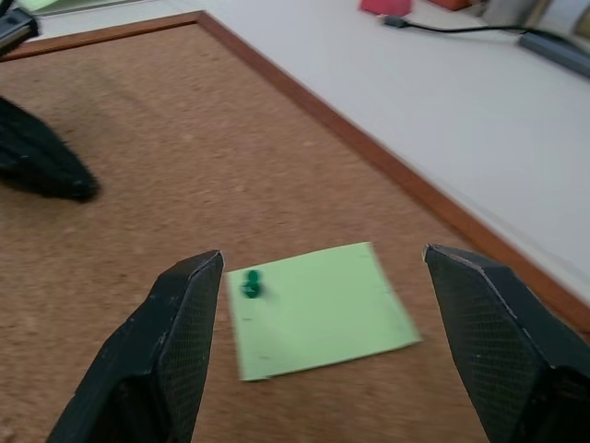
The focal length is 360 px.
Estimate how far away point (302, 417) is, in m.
0.129
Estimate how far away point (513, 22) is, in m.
0.418
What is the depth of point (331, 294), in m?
0.161
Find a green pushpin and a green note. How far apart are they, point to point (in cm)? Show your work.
Green pushpin: pixel (251, 283), depth: about 15.5 cm
Green note: pixel (318, 308), depth: about 15.6 cm
Gap across the image: about 3.1 cm
Depth gap = 15.6 - 15.5 = 0.1 cm
Straight-line distance = sqrt(gap across the image^2 + depth gap^2) = sqrt(3.1^2 + 0.1^2) = 3.1 cm
